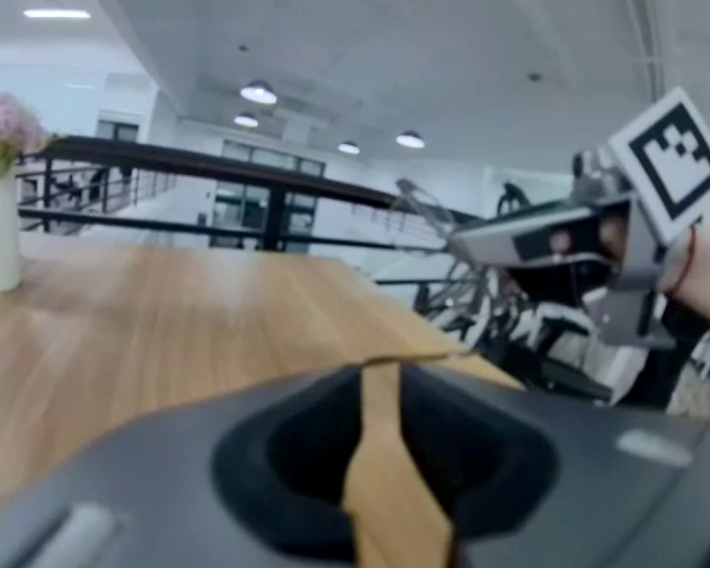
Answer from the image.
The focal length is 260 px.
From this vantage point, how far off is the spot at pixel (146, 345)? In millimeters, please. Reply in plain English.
The spot at pixel (146, 345) is at a depth of 293 mm.
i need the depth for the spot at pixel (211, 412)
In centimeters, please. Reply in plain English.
The spot at pixel (211, 412) lies at roughly 6.7 cm from the camera.
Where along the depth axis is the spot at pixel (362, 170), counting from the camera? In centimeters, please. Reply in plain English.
The camera is separated from the spot at pixel (362, 170) by 687.9 cm.
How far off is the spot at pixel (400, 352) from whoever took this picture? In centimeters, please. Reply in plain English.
The spot at pixel (400, 352) sits 42.1 cm from the camera.
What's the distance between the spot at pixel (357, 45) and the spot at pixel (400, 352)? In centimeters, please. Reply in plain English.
Taking depth into account, the spot at pixel (357, 45) and the spot at pixel (400, 352) are 448.4 cm apart.
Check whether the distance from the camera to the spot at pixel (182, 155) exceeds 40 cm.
yes
